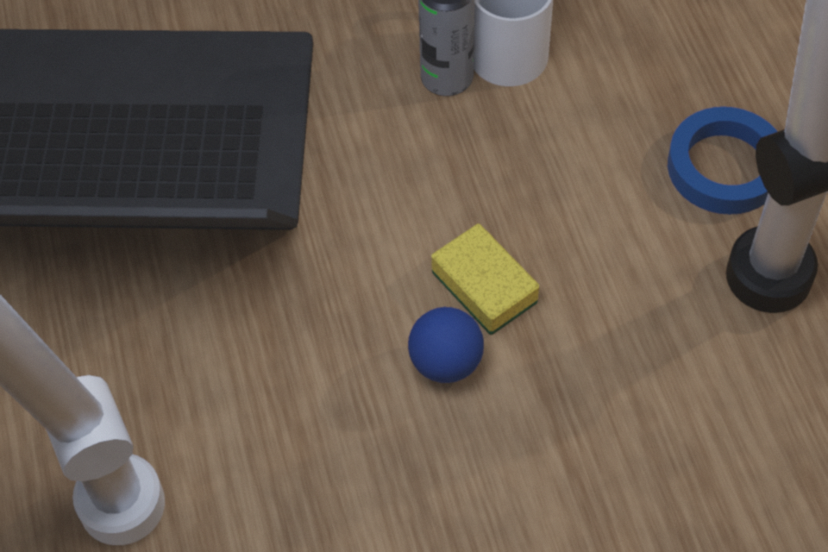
> How wide is the sponge, so I know how far to open the claw? Answer in meters.
0.06 m.
> In the real world, how wide is the ball? Answer in meters.
0.06 m.
> Range to the roll of tape? Answer in meters.
1.40 m.
